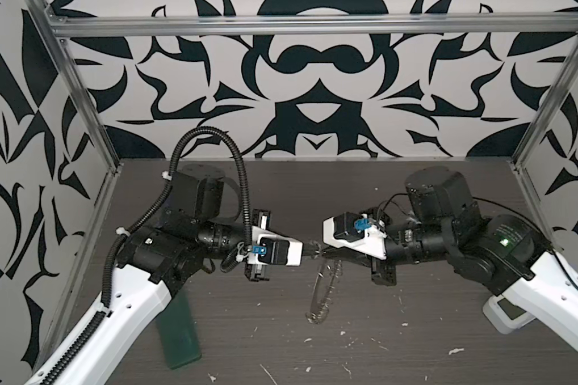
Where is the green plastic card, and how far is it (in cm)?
(180, 338), 88.1 cm
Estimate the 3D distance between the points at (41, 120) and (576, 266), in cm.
128.6
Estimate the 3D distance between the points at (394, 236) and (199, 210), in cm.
25.7
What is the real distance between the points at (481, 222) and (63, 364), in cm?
48.8
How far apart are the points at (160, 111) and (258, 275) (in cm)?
72.4
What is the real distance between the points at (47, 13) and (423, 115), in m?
0.927
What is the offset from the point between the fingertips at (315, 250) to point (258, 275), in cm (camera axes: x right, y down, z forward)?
-8.0, 2.7, -5.5
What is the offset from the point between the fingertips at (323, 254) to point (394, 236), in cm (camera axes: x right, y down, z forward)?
8.9, -3.4, -8.2
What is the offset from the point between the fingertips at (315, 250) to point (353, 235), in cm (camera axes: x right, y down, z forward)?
4.1, -3.3, -12.4
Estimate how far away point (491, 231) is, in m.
0.491
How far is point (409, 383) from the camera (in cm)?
85.2
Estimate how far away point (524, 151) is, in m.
1.225
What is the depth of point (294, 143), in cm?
122.8
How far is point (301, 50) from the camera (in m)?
1.021
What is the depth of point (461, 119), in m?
1.179
